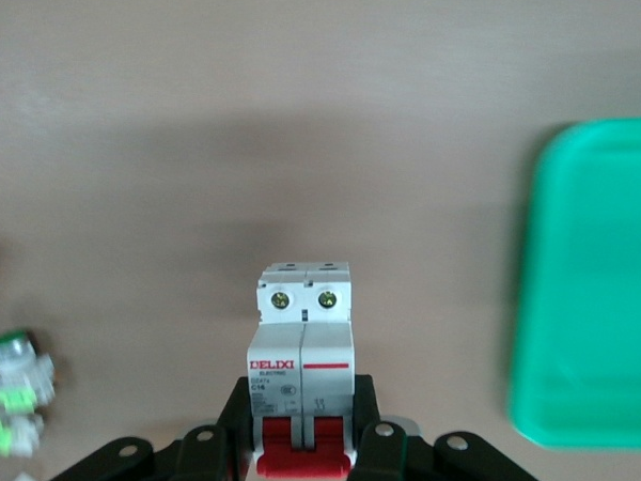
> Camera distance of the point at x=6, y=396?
0.354 m, roughly.
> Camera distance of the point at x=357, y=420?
0.126 m, roughly.
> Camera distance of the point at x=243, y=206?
0.321 m, roughly.
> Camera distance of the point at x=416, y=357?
0.352 m, roughly.
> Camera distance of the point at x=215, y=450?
0.108 m, roughly.
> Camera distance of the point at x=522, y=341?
0.314 m, roughly.
